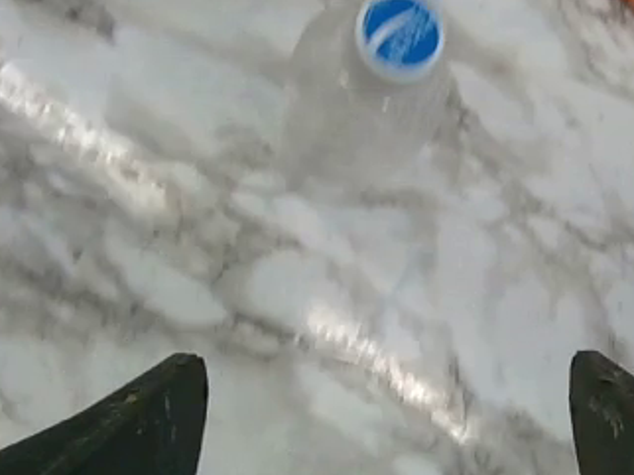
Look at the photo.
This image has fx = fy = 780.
Q: When the marble at (38, 203) is dragged toward the photo's centre, which side of it leads, left or right?
A: right
Q: Reading the scene right to left like a line of text, which comes first, the marble at (38, 203) or the blue-topped bottle cap at (400, 34)?
A: the blue-topped bottle cap
